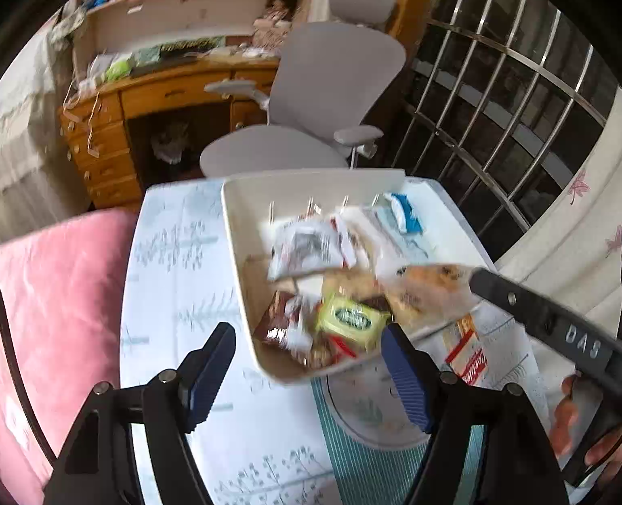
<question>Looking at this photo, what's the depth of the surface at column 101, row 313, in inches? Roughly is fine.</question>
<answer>14 inches.</answer>
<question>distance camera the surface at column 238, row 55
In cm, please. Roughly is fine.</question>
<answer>89 centimeters.</answer>
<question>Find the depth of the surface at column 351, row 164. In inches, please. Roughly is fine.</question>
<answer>34 inches.</answer>
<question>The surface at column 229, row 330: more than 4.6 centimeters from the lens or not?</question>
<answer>Yes.</answer>
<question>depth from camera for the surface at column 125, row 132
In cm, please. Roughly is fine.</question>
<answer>78 centimeters.</answer>
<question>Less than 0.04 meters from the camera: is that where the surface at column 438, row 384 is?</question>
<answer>No.</answer>
